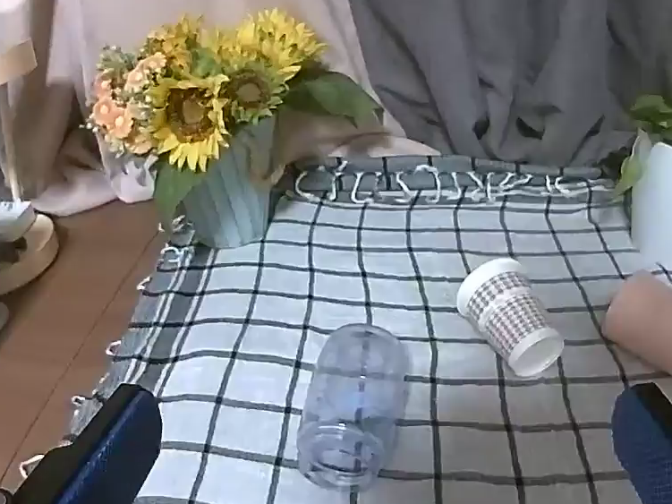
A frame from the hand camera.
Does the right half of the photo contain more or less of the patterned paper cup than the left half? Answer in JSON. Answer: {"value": "more"}
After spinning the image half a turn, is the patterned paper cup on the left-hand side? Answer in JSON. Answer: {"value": "yes"}
